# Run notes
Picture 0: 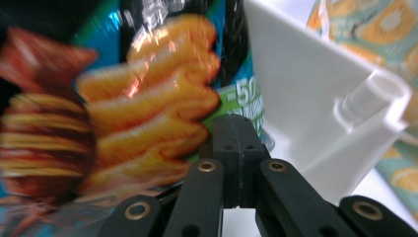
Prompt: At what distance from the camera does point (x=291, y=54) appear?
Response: 5 in

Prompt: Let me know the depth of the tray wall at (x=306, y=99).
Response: 6 in

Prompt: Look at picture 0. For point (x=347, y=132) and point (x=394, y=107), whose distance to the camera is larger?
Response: point (x=347, y=132)

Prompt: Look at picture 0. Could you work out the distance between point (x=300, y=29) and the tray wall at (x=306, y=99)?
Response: 2 in

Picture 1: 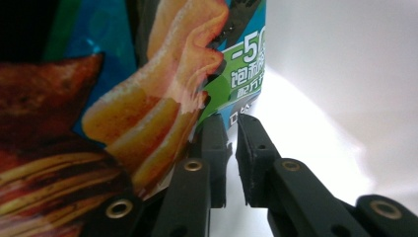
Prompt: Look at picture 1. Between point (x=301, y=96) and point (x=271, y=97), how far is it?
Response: 1 in

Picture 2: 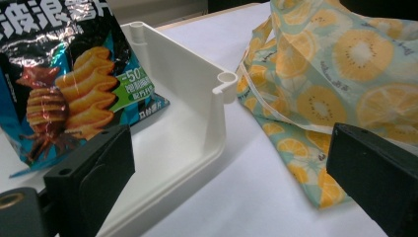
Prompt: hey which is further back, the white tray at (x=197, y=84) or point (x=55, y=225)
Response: the white tray at (x=197, y=84)

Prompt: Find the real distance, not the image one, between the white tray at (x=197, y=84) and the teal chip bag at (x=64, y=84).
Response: 5 in

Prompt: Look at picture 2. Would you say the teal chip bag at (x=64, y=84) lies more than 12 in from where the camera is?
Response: no

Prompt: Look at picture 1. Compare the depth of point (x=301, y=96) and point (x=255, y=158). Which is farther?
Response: point (x=301, y=96)

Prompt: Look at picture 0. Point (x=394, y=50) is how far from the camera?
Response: 7 in

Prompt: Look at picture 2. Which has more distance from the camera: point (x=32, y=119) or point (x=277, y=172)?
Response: point (x=277, y=172)

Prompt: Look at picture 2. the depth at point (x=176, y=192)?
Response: 8 in

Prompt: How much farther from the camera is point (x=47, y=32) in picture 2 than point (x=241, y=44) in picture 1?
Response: 4 in

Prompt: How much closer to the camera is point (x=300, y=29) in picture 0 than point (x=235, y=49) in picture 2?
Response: 12 in

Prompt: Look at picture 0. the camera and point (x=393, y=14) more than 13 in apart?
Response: no

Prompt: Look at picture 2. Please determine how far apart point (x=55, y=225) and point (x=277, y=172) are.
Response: 8 in

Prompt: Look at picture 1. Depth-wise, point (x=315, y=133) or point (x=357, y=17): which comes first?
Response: point (x=357, y=17)

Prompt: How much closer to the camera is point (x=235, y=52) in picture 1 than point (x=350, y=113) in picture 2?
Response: 5 in

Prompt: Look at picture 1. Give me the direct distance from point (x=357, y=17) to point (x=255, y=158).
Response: 4 in

